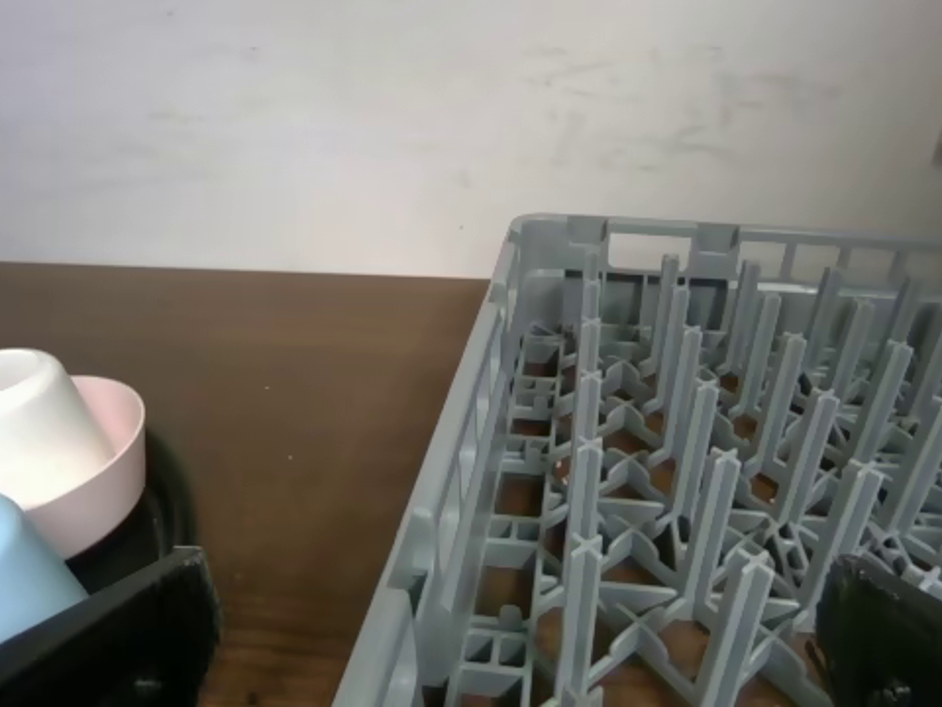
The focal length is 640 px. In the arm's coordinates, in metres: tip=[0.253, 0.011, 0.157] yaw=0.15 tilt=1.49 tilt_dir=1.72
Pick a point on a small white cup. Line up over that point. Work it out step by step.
Small white cup: pixel (8, 433)
Going straight down, the gripper lands: below the picture
Error right in the picture ≈ -0.224 m
Error up in the picture ≈ 0.156 m
Picture right, in the arm's axes = (cos(yaw), sin(yaw)) = (cos(0.15), sin(0.15)) = (0.989, 0.149)
Picture up, in the arm's axes = (-sin(yaw), cos(yaw)) = (-0.149, 0.989)
Move = error right × picture right + error up × picture up = -0.224 × (0.989, 0.149) + 0.156 × (-0.149, 0.989) = (-0.245, 0.121) m
Goal = tip + move = (0.253, 0.011) + (-0.245, 0.121) = (0.008, 0.132) m
Length of the move = √((-0.245)² + 0.121²) = 0.273 m
Lined up before the move (within 0.02 m)? 0.273 ≥ 0.02, so no
